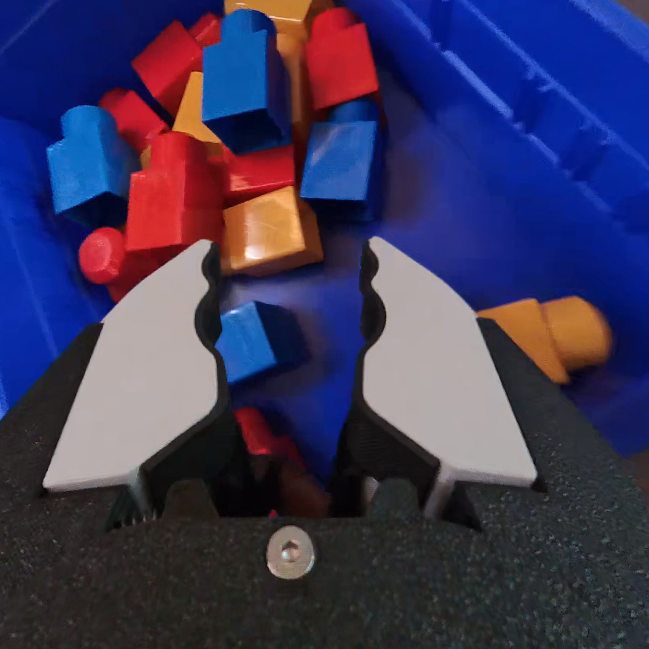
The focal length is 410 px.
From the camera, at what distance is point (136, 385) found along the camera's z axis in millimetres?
76

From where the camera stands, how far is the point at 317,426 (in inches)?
8.21

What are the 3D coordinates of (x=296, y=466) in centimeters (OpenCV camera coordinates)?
(-0.8, 3.6, 11.1)

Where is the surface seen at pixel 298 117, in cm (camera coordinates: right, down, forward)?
(-1.3, -10.0, 18.3)

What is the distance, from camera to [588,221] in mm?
148

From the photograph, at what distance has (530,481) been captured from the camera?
68 millimetres

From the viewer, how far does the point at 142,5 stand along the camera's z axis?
18.9 centimetres

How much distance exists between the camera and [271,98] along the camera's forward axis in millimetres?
157

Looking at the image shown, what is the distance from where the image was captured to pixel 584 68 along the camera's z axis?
0.346 feet

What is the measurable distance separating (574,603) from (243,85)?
17.6cm

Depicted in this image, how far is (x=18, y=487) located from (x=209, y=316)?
0.048 m

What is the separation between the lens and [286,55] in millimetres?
186

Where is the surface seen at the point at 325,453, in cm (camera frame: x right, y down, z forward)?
(-0.1, 6.0, 20.7)

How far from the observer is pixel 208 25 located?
204 mm

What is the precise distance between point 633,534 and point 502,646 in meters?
0.027
